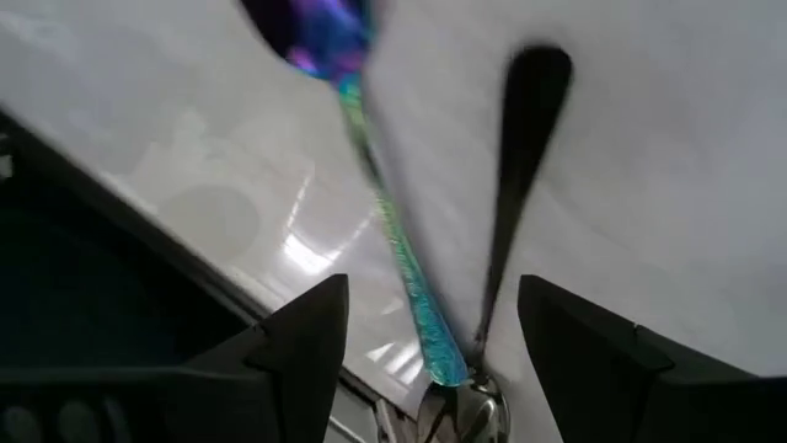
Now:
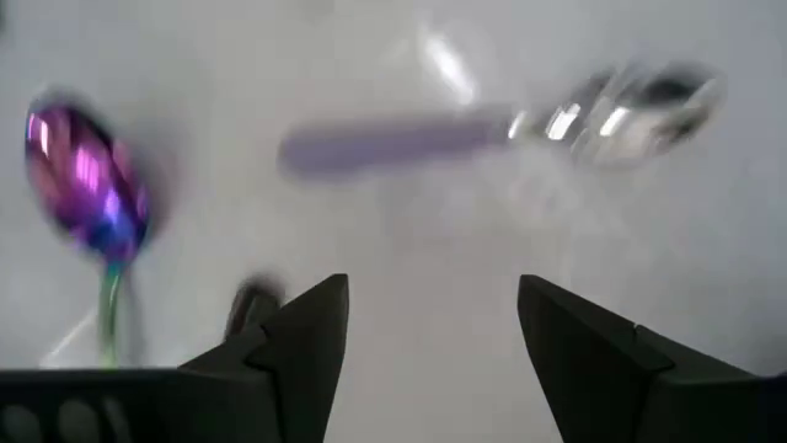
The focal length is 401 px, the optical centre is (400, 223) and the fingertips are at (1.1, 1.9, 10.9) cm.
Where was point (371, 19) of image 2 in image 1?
out of view
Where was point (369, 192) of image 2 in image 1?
out of view
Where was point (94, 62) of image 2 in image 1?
out of view
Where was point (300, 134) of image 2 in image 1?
out of view
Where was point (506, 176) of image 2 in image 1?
out of view
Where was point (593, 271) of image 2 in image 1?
out of view
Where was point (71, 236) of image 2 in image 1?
[292, 61]
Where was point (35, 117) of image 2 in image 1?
out of view
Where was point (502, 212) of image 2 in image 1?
out of view
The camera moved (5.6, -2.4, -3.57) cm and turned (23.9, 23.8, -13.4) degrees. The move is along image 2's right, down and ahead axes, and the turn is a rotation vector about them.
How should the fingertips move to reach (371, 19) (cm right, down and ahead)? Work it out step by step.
Same point in image 1: out of view, so can't triangulate
Depth by eye ~ 16.0 cm
Right of the camera = (x - centre x) * depth / focal length = (371 - 400) * 16.0 / 401 = -1.2 cm
Down from the camera = (y - centre y) * depth / focal length = (19 - 223) * 16.0 / 401 = -8.1 cm
From the fingertips = (right, down, depth) - fingertips = (-1.2, -8.1, 16.0) - (1.1, 1.9, 10.9) = (-2.3, -10.0, 5.1) cm
Would closing now pinch that exact spot? no
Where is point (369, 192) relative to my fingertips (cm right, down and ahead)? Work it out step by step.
Same point in image 1: out of view, so can't triangulate
Depth by eye ~ 16.5 cm
Right of the camera = (x - centre x) * depth / focal length = (369 - 400) * 16.5 / 401 = -1.3 cm
Down from the camera = (y - centre y) * depth / focal length = (192 - 223) * 16.5 / 401 = -1.3 cm
From the fingertips = (right, down, depth) - fingertips = (-1.3, -1.3, 16.5) - (1.1, 1.9, 10.9) = (-2.4, -3.2, 5.6) cm
Would closing now pinch that exact spot? no
